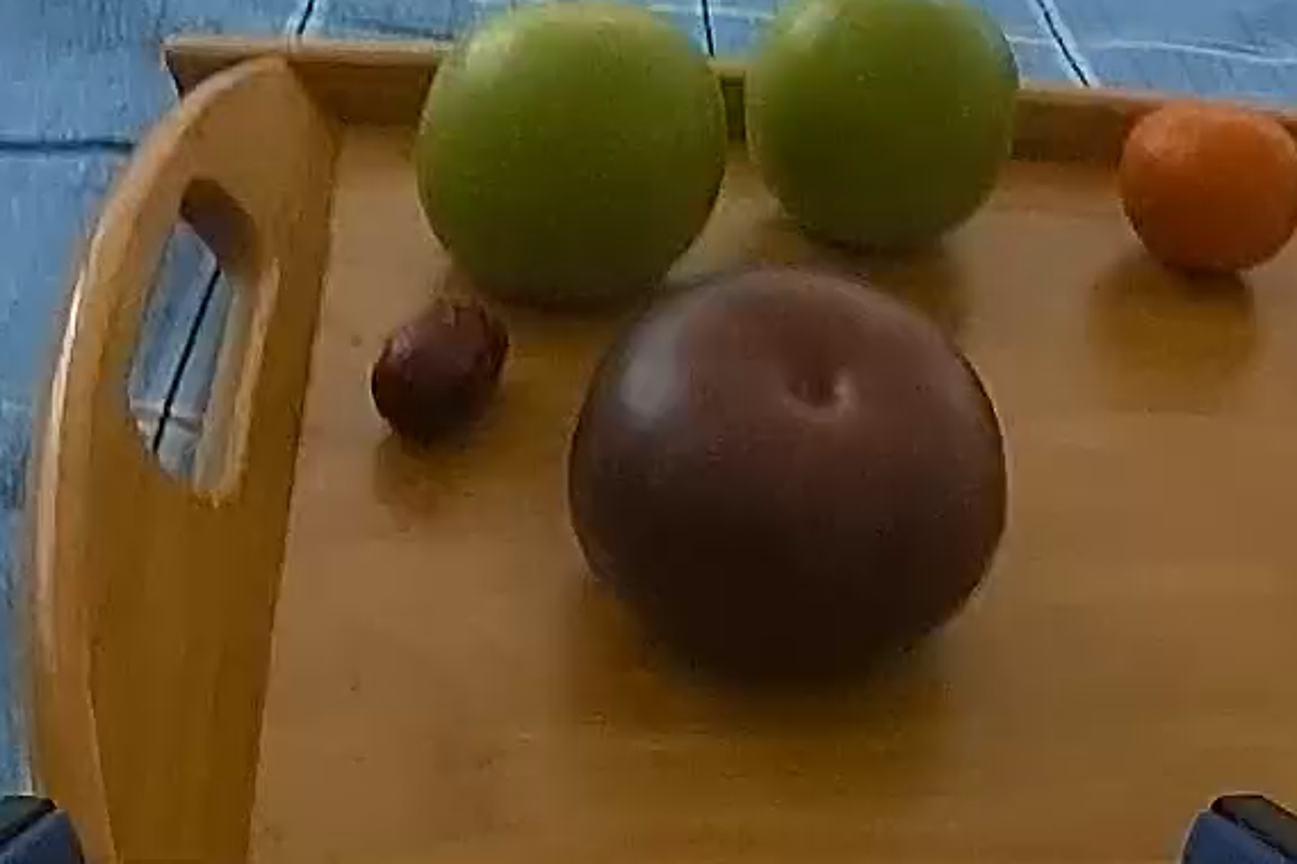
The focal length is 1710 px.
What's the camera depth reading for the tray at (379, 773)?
22.8 centimetres
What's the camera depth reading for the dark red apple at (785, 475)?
23.1 centimetres
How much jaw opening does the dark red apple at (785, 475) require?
6.3 centimetres
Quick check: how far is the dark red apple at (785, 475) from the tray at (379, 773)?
6.9 centimetres
